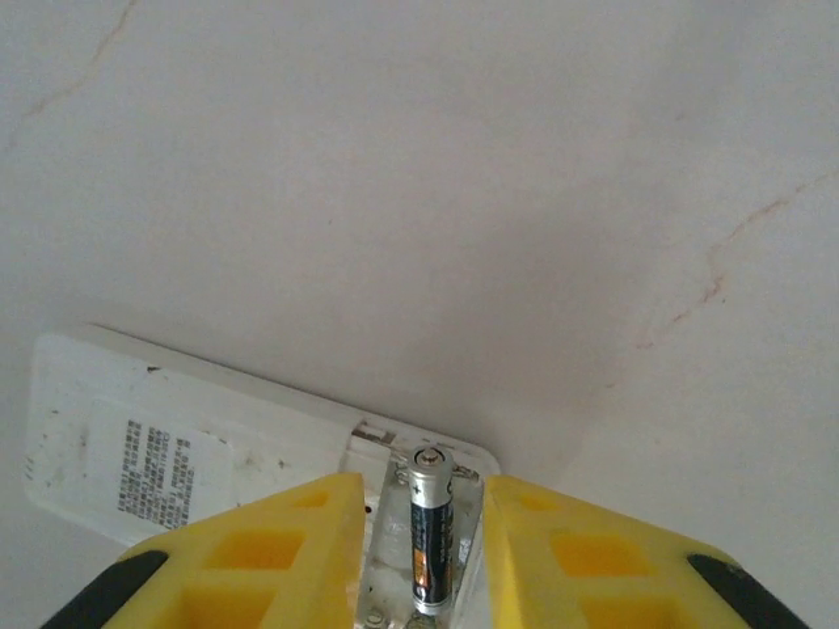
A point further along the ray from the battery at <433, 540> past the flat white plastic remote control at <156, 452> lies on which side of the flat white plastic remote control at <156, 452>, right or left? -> left
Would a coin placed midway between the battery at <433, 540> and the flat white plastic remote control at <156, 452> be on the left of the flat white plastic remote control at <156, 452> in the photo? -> no
